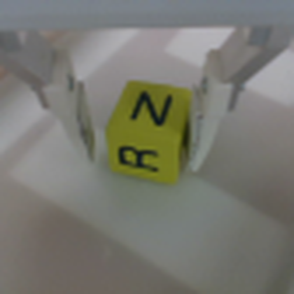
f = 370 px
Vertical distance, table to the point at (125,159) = 1.6 centimetres
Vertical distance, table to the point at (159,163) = 1.8 centimetres
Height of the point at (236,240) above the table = 0.0 centimetres
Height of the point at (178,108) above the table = 3.6 centimetres
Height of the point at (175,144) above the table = 3.3 centimetres
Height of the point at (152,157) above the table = 2.1 centimetres
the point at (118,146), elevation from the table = 2.4 centimetres
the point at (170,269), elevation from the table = 0.0 centimetres
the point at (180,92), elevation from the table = 3.6 centimetres
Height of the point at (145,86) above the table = 3.6 centimetres
